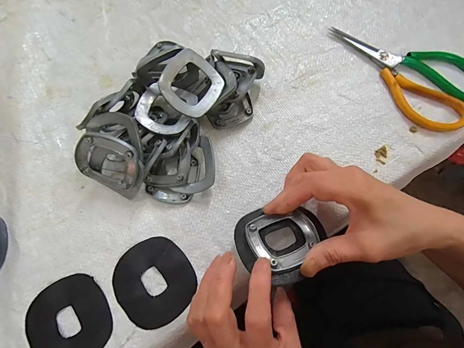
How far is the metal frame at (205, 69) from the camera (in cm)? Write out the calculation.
Endpoints: (167, 62), (212, 106)
Actual size ≈ 6.4 cm
Size in pixels = √((212 − 167)² + (106 − 62)²) = 63 px
Focal length ≈ 270 px
Distance from the camera = focal length × actual size ÷ size in pixels = 270 × 6.4 ÷ 63 = 27.4 cm
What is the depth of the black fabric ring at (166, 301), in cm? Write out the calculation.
Endpoints: (130, 247), (177, 316)
Actual size ≈ 8.5 cm
Size in pixels = √((177 − 130)² + (316 − 247)²) = 83 px
Distance from the camera = focal length × actual size ÷ size in pixels = 270 × 8.5 ÷ 83 = 27.7 cm
